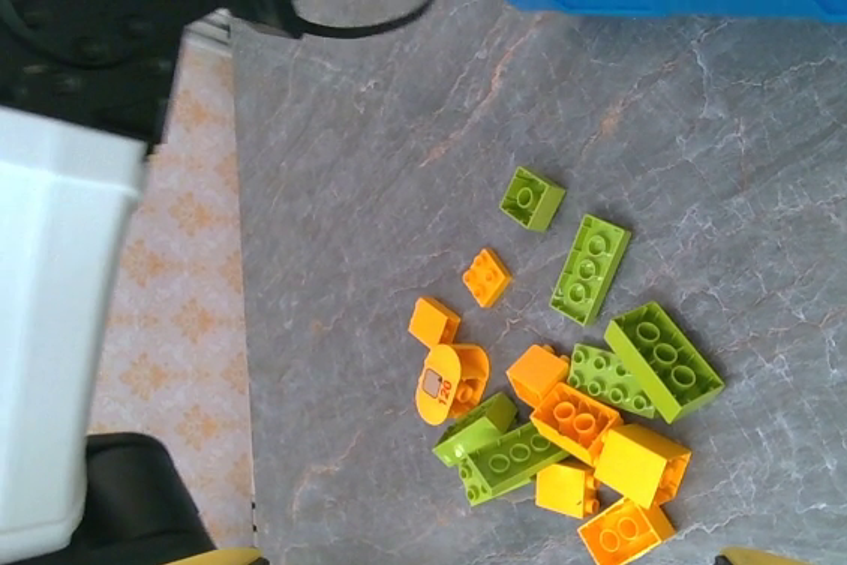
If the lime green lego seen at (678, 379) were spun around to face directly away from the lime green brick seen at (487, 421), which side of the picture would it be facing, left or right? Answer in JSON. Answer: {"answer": "right"}
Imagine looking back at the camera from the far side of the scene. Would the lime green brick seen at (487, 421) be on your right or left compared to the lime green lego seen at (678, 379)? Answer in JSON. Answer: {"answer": "right"}
